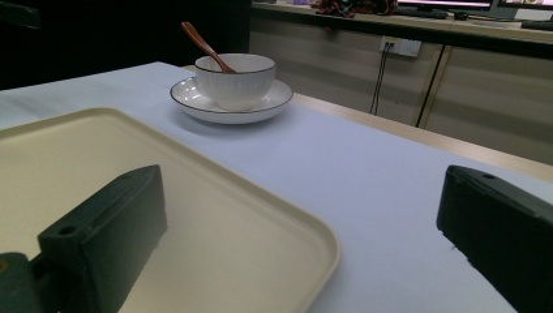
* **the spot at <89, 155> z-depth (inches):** 12.1
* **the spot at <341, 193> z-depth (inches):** 11.0
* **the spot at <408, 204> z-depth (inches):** 10.6
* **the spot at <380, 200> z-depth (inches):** 10.7
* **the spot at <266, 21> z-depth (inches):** 63.2
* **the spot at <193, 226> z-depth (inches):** 9.0
